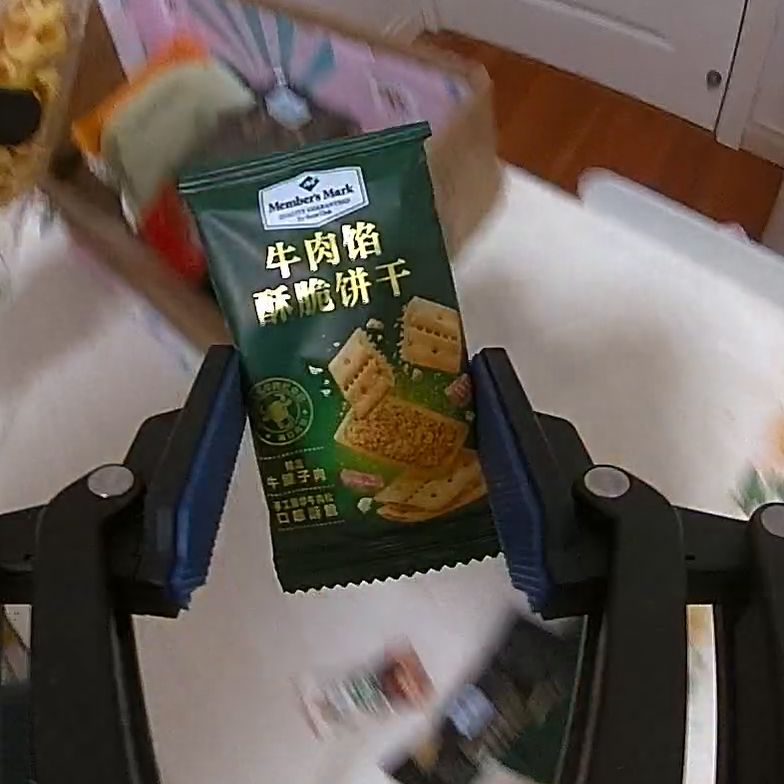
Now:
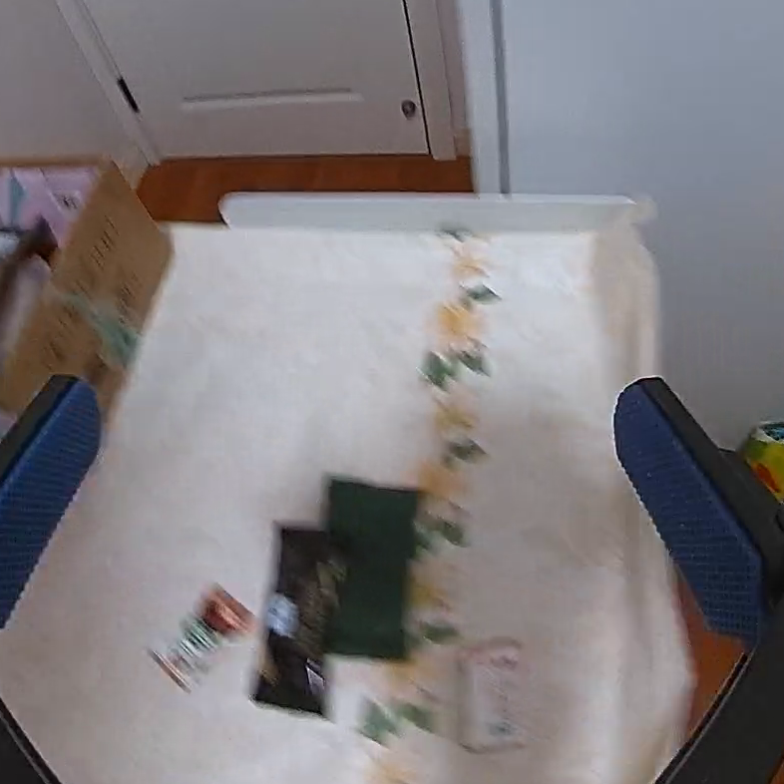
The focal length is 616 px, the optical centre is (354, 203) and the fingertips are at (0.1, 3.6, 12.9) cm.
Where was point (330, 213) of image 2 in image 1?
[706, 245]
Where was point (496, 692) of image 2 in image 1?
out of view
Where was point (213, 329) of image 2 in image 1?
[522, 321]
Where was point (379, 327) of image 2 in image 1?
[713, 409]
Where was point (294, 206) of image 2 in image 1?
[668, 218]
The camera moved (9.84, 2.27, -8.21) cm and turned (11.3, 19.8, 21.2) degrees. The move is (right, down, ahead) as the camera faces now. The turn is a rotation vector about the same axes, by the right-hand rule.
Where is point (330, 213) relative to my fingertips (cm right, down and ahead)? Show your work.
Match in image 1: (706, 245)
Lens distortion: too large to triangulate
Estimated depth ≈ 38.0 cm
Right of the camera = (x − centre x) × depth ÷ focal length = (330 − 354) × 38.0 ÷ 616 = -1.5 cm
Down from the camera = (y − centre y) × depth ÷ focal length = (213 − 203) × 38.0 ÷ 616 = 0.6 cm
Offset = (right, down, depth) − fingertips = (-1.5, 0.6, 38.0) − (0.1, 3.6, 12.9) = (-1.6, -3.0, 25.1) cm
Between the fingers? no
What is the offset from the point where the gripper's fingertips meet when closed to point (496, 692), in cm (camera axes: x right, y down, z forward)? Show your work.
Match in image 1: out of view, so can't triangulate
Estimated depth ≈ 20.3 cm
Right of the camera ≈ 6.3 cm
Down from the camera ≈ 21.6 cm
Offset = (right, down, depth) − fingertips = (6.3, 21.6, 20.3) − (0.1, 3.6, 12.9) = (6.2, 18.0, 7.4) cm
Between the fingers? no
